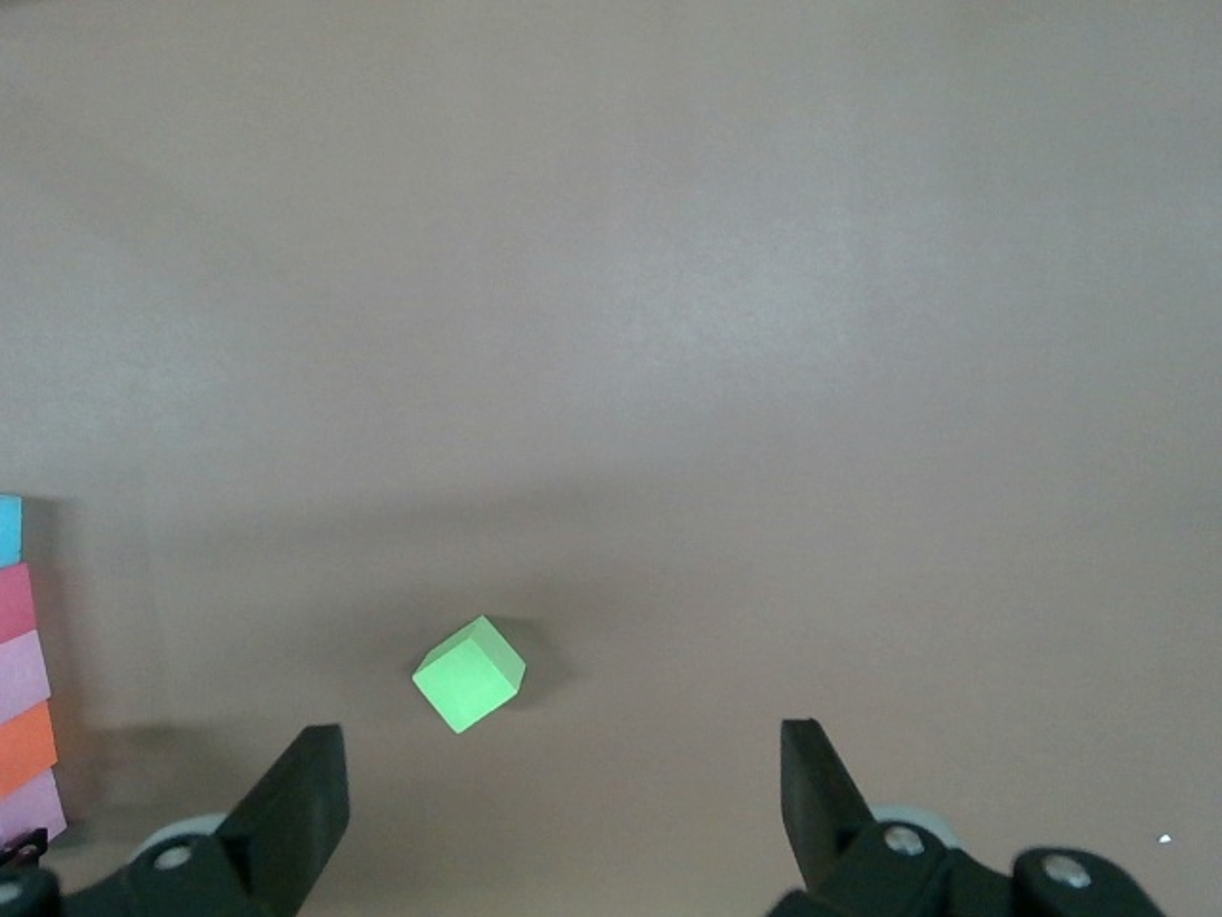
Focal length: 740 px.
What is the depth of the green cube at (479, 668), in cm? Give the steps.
Actual size ≈ 7.6 cm
Endpoints: (434, 706), (509, 643)
Apparent size = √((509 - 434)² + (706 - 643)²) = 98 px
Depth = focal length × actual size / apparent size = 740 × 7.6 / 98 = 57.4 cm
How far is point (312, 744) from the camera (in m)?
0.139
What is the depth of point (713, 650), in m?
0.637
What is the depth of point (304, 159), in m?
0.597
